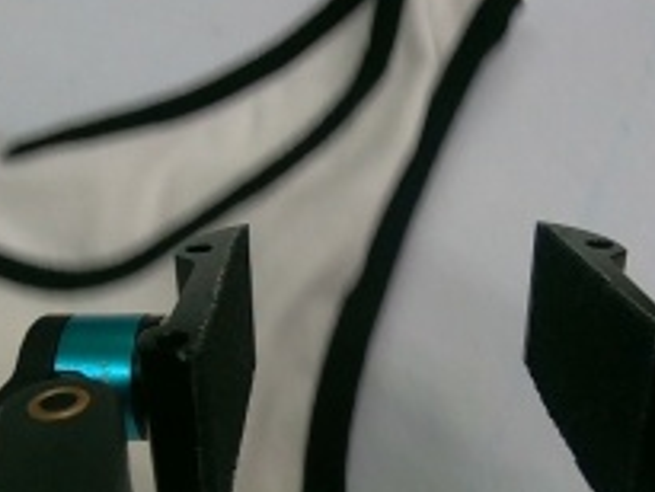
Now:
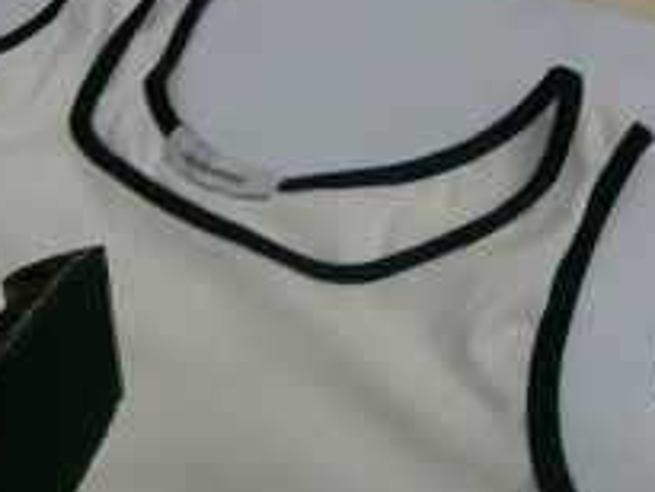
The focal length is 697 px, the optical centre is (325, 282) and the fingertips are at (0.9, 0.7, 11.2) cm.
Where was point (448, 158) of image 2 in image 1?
[246, 75]
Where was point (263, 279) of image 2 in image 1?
out of view
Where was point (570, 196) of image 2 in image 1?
[401, 102]
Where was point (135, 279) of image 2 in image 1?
out of view
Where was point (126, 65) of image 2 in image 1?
out of view
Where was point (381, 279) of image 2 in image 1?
[142, 269]
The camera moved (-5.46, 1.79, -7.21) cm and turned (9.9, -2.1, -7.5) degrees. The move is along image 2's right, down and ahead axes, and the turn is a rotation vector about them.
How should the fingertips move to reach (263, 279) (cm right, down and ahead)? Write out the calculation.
Match in image 1: out of view, so can't triangulate
Estimated depth ≈ 24.2 cm
Right of the camera = (x - centre x) · depth / focal length = (263 - 325) · 24.2 / 697 = -2.2 cm
Down from the camera = (y - centre y) · depth / focal length = (279 - 282) · 24.2 / 697 = -0.1 cm
From the fingertips = (right, down, depth) - fingertips = (-2.2, -0.1, 24.2) - (0.9, 0.7, 11.2) = (-3.1, -0.8, 13.0) cm
Between the fingers? no
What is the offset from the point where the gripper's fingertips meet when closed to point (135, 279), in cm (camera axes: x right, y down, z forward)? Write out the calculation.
Match in image 1: out of view, so can't triangulate
Estimated depth ≈ 24.4 cm
Right of the camera = (x - centre x) · depth / focal length = (135 - 325) · 24.4 / 697 = -6.7 cm
Down from the camera = (y - centre y) · depth / focal length = (279 - 282) · 24.4 / 697 = -0.1 cm
From the fingertips = (right, down, depth) - fingertips = (-6.7, -0.1, 24.4) - (0.9, 0.7, 11.2) = (-7.6, -0.8, 13.2) cm
Between the fingers? no
